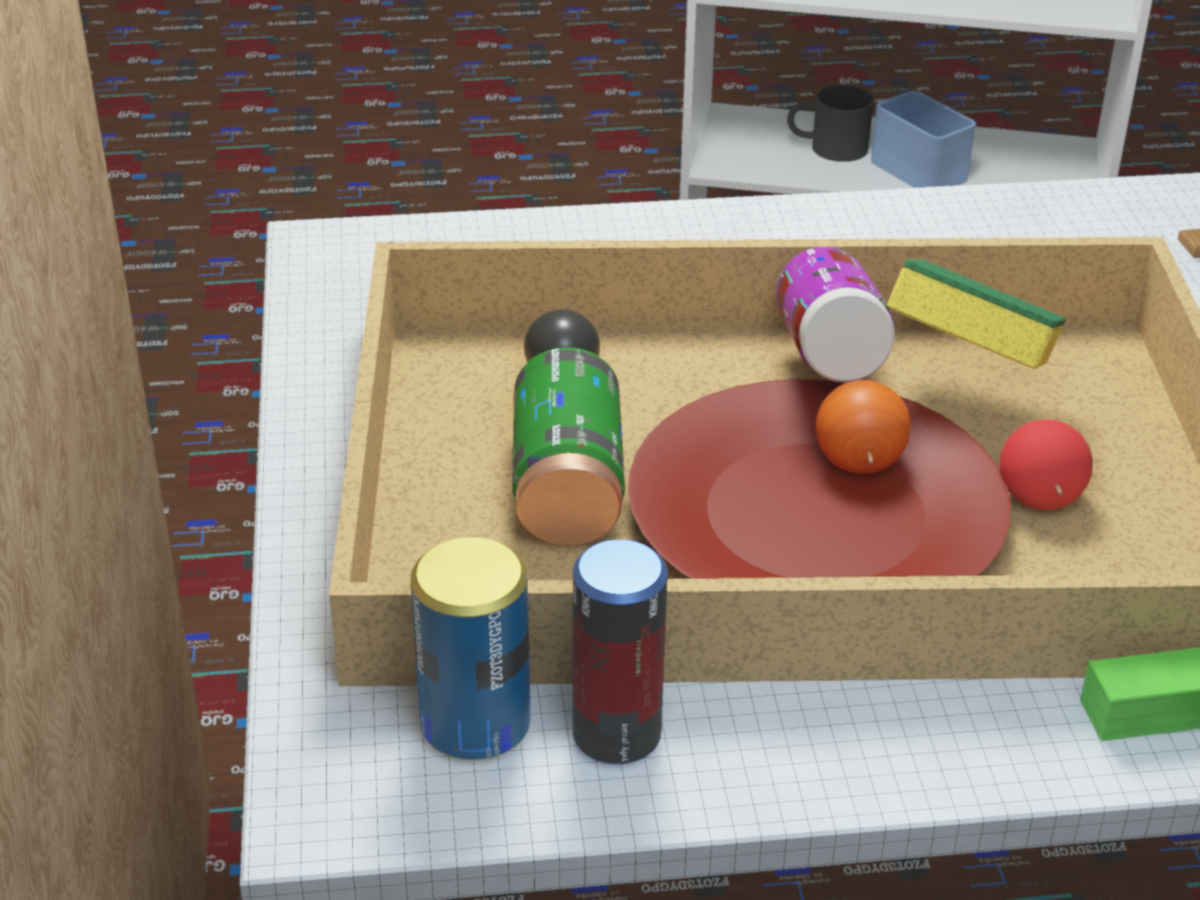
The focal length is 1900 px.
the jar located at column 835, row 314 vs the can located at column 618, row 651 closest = can
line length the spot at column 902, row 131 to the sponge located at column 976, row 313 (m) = 1.23
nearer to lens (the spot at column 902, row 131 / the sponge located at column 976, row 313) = sponge located at column 976, row 313
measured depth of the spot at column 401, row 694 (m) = 1.16
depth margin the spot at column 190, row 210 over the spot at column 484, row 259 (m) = 1.54
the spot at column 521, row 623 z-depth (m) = 1.07
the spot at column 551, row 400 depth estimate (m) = 1.27
